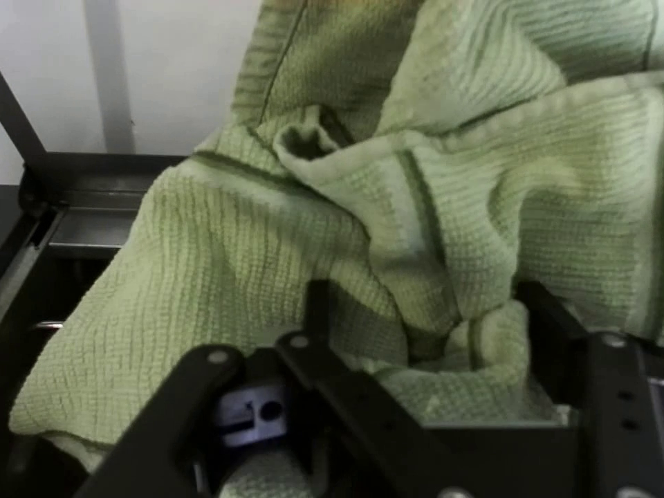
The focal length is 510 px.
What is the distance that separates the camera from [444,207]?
0.140 meters

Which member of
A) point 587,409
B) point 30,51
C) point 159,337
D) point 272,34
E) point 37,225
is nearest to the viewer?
point 587,409

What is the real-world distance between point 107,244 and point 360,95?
0.448ft

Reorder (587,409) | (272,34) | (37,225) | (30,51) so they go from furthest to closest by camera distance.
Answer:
(37,225)
(30,51)
(272,34)
(587,409)

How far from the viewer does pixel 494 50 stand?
13.5cm

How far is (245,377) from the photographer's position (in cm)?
11.6

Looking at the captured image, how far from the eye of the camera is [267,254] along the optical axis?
0.158m

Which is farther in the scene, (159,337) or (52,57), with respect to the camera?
(52,57)

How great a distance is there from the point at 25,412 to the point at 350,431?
117 millimetres

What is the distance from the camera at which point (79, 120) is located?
214mm

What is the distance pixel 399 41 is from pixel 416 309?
8.1 cm

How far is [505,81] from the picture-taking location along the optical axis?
0.138m

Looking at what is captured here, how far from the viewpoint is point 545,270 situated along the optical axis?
0.519 feet

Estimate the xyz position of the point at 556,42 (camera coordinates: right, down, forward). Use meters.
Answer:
(0.062, -0.057, 0.141)

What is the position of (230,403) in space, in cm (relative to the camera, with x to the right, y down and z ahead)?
(-2.2, 3.3, 10.9)

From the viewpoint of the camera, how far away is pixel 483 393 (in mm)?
132

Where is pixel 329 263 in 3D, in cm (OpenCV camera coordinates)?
(-0.1, 0.5, 16.0)

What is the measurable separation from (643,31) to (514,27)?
3.8cm

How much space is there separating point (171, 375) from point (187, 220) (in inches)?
2.53

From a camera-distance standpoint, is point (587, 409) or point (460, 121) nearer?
point (587, 409)

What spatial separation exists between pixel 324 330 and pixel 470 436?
0.048 m

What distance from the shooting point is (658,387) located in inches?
4.37

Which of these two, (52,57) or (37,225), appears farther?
(37,225)
